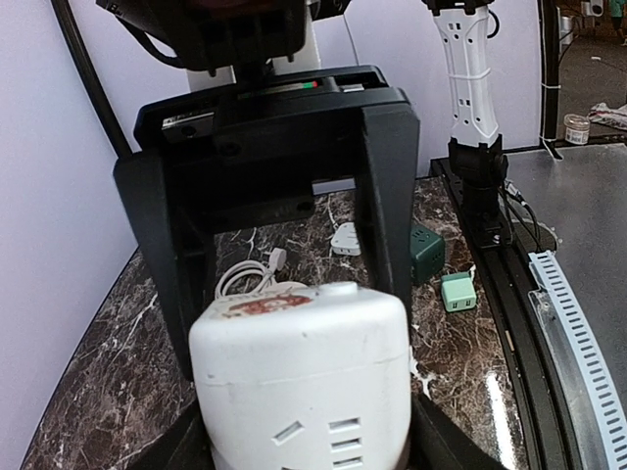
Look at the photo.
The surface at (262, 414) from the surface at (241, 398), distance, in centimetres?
0.6 centimetres
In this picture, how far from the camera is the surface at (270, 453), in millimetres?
72 millimetres
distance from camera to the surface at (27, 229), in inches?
19.2 inches
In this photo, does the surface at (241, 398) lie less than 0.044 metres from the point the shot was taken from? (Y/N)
N
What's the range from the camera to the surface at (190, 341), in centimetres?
7.7 centimetres
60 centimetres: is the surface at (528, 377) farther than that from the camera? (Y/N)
N
